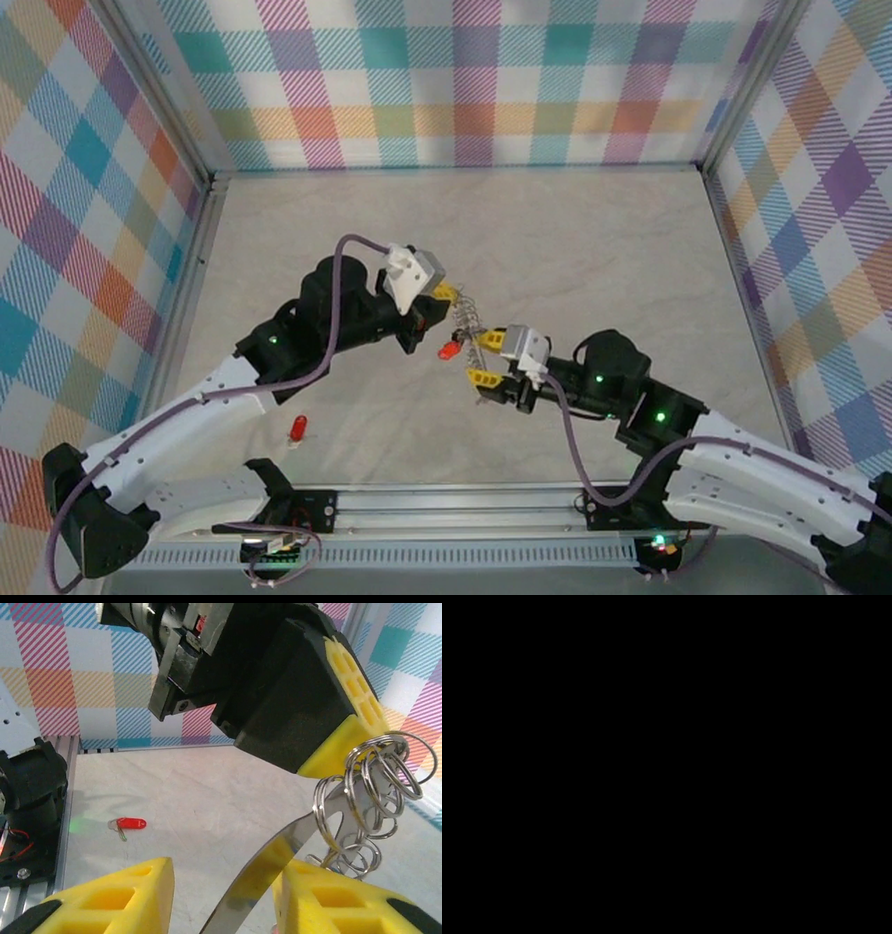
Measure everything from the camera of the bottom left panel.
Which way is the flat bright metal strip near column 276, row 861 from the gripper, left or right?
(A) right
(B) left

(A) right

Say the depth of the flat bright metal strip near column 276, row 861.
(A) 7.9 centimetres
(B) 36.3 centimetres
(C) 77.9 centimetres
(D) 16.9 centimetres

(A) 7.9 centimetres

